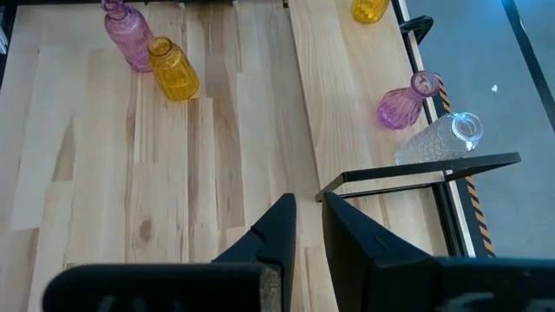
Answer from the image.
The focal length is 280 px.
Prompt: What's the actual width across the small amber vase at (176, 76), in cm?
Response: 5.8 centimetres

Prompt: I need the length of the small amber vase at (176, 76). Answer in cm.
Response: 11.1 centimetres

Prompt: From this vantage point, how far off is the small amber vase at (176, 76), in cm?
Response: 44.2 centimetres

